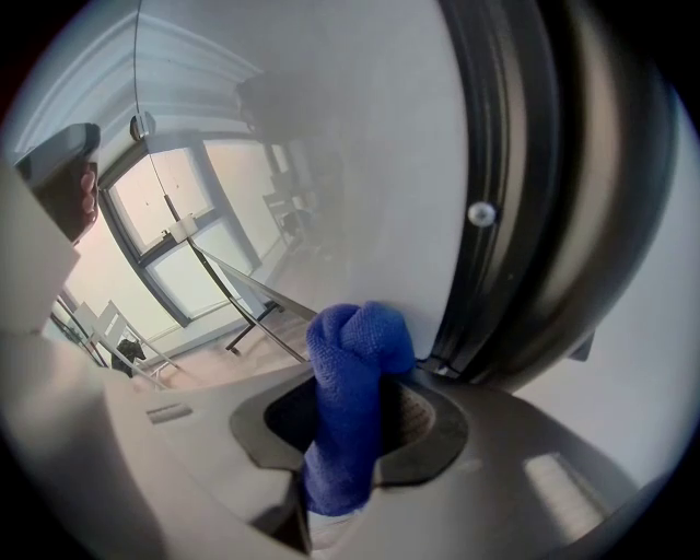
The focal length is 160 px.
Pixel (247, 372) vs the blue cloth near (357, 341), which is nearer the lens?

blue cloth near (357, 341)

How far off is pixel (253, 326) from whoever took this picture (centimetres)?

121.1

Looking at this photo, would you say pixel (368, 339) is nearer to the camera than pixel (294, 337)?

yes

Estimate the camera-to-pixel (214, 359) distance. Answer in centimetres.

114.8

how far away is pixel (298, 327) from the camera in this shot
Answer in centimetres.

126.2

